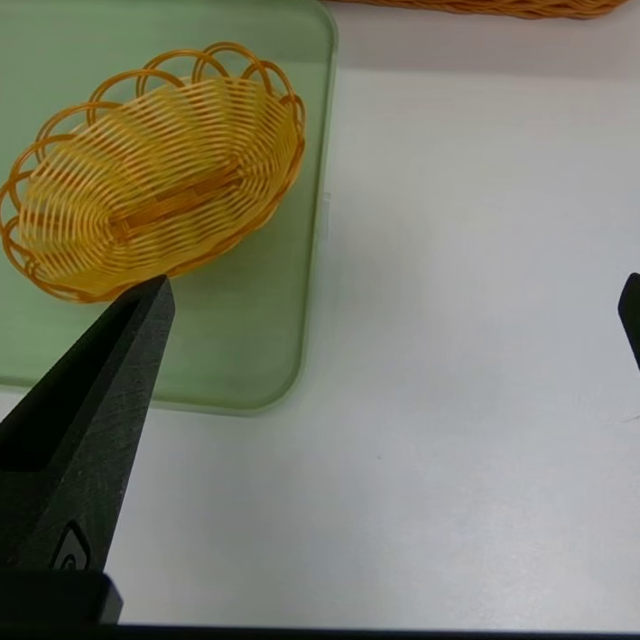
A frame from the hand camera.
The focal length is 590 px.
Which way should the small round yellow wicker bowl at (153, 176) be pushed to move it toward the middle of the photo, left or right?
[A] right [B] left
A
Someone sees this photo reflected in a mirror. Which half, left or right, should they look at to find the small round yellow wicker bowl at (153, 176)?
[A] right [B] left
A
